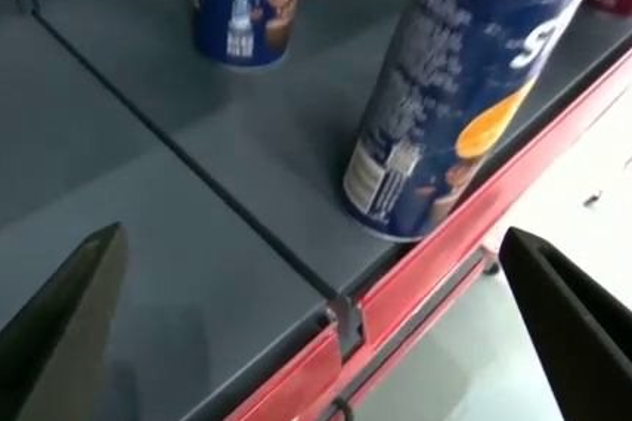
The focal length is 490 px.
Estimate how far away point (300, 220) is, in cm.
26.8
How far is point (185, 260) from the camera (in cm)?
24.7
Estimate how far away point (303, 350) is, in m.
0.226
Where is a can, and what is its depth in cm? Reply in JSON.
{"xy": [477, 36], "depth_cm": 17.6}
